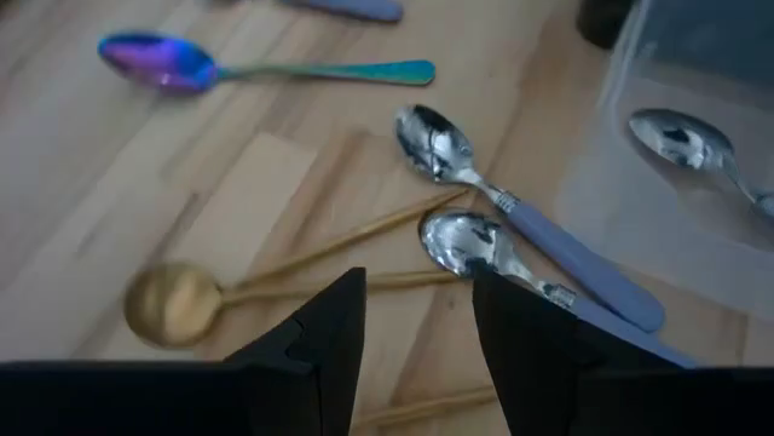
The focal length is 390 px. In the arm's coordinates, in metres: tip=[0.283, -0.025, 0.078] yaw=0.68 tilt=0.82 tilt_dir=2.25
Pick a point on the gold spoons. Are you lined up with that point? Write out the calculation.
Gold spoons: pixel (171, 300)
Spot straight below the gripper: (412, 344)
Gap right in the image ~ -0.111 m
Gap up in the image ~ 0.017 m
Image right, in the arm's axes = (cos(yaw), sin(yaw)) = (cos(0.68), sin(0.68)) = (0.778, 0.629)
Image up, in the arm's axes = (-sin(yaw), cos(yaw)) = (-0.629, 0.778)
Move = gap right * image right + gap up * image up = -0.111 * (0.778, 0.629) + 0.017 * (-0.629, 0.778) = (-0.097, -0.057) m
New position = tip + move = (0.283, -0.025) + (-0.097, -0.057) = (0.186, -0.082) m
Distance to move = sqrt((-0.097)**2 + (-0.057)**2) = 0.113 m
Lined up (within 0.02 m)? 0.113 >= 0.02, so no
